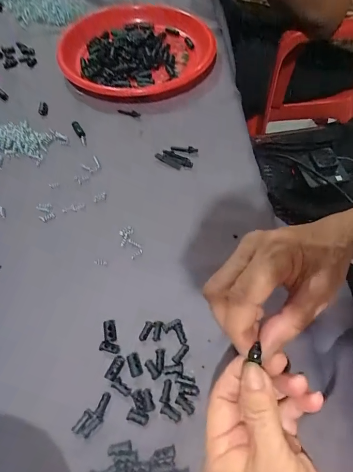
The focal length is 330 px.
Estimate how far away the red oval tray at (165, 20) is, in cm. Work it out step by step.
Edge pixels: (56, 56), (217, 49)
Physical size ≈ 24.1 cm
Size in the image = √((217 - 56)² + (56 - 49)²) = 161 px
Distance = focal length × physical size / size in the image = 330 × 24.1 / 161 = 49.4 cm
